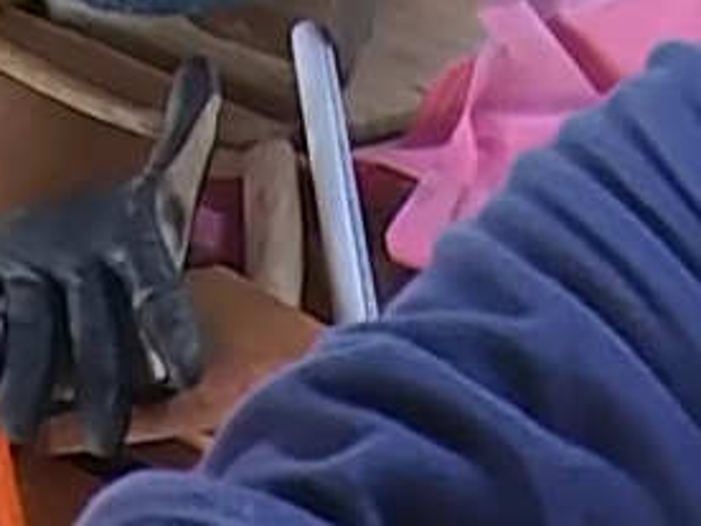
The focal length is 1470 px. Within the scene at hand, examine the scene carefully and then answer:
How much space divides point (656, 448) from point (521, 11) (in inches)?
18.26

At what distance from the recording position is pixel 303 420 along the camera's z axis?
11.32 inches

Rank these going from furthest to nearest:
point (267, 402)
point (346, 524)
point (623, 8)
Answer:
point (623, 8), point (267, 402), point (346, 524)

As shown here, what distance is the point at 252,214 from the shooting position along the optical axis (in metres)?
0.697

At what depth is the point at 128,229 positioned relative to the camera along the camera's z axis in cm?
65.8

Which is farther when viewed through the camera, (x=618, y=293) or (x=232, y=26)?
(x=232, y=26)

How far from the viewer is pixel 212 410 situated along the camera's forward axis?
2.089 ft

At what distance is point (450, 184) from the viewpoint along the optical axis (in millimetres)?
694

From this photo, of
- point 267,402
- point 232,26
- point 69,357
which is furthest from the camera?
point 232,26

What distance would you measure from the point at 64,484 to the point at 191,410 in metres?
0.064

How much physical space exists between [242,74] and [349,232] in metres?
0.163

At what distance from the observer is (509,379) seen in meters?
0.296

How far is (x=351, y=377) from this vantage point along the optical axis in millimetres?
291

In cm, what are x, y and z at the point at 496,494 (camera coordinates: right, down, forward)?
(2.8, 4.5, 28.5)

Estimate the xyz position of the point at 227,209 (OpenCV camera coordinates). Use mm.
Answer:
(-60, -26, 728)

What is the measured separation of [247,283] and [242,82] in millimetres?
197

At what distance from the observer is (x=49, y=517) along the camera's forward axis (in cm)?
63.1

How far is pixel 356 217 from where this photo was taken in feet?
2.334

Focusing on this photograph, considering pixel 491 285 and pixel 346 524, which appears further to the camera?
pixel 491 285

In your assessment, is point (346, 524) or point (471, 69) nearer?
point (346, 524)

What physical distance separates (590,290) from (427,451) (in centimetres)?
5.6

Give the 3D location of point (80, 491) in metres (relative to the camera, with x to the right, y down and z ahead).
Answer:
(-0.116, 0.098, 0.642)

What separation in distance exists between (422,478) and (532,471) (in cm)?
2.6
